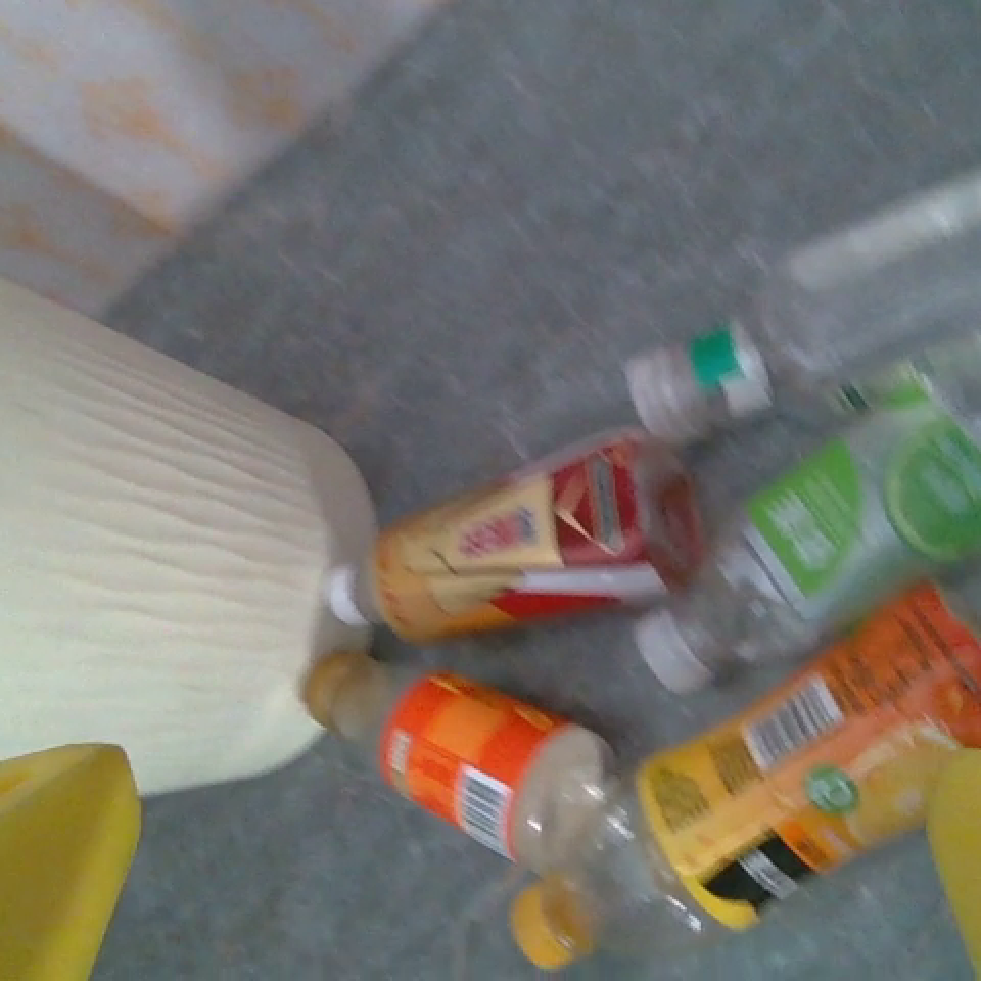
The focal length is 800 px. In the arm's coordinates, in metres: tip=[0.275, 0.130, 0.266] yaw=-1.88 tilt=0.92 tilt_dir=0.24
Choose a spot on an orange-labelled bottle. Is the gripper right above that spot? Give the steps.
Orange-labelled bottle: at (800, 757)
Spot straight below the gripper: (878, 745)
Offset right in the picture ≈ -0.024 m
Offset up in the picture ≈ -0.004 m
Picture right, in the arm's axes = (cos(yaw), sin(yaw)) = (cos(-1.88), sin(-1.88)) = (-0.304, -0.953)
Picture up, in the arm's axes = (-sin(yaw), cos(yaw)) = (0.953, -0.304)
Move = offset right × picture right + offset up × picture up = -0.024 × (-0.304, -0.953) + (-0.004) × (0.953, -0.304) = (0.003, 0.024) m
Target = tip + move = (0.275, 0.130) + (0.003, 0.024) = (0.278, 0.154) m
Length of the move = √(0.003² + 0.024²) = 0.024 m
Lined up (within 0.02 m)? 0.024 ≥ 0.02, so no
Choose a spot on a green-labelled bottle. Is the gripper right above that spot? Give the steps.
Green-labelled bottle: at (861, 511)
Spot straight below the gripper: (878, 745)
Offset right in the picture ≈ 0.003 m
Offset up in the picture ≈ 0.073 m
Picture right, in the arm's axes = (cos(yaw), sin(yaw)) = (cos(-1.88), sin(-1.88)) = (-0.304, -0.953)
Picture up, in the arm's axes = (-sin(yaw), cos(yaw)) = (0.953, -0.304)
Move = offset right × picture right + offset up × picture up = 0.003 × (-0.304, -0.953) + 0.073 × (0.953, -0.304) = (0.069, -0.025) m
Target = tip + move = (0.275, 0.130) + (0.069, -0.025) = (0.344, 0.105) m
Length of the move = √(0.069² + (-0.025)²) = 0.073 m
Lined up (within 0.02 m)? 0.073 ≥ 0.02, so no
